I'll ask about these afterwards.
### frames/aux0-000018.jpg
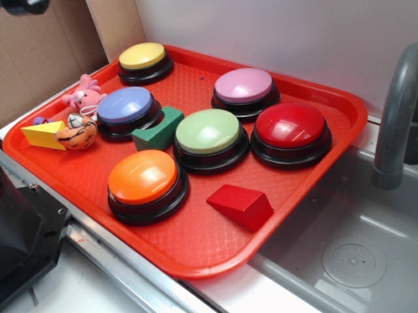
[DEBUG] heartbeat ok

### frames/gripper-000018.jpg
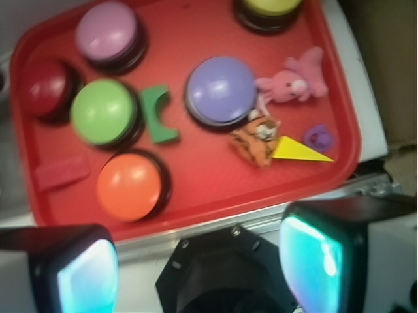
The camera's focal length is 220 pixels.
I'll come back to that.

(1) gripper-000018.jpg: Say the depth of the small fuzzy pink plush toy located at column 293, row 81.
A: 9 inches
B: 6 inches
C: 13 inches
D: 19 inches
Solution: A
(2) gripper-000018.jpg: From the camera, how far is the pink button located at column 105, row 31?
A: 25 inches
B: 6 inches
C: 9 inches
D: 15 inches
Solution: C
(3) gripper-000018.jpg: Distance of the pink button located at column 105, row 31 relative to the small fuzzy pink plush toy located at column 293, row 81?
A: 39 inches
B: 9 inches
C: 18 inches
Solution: B
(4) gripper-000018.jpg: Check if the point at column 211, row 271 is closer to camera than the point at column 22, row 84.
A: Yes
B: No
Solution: A
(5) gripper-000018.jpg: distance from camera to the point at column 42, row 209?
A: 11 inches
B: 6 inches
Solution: A
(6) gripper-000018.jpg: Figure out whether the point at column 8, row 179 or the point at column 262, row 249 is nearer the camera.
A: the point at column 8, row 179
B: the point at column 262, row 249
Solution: B
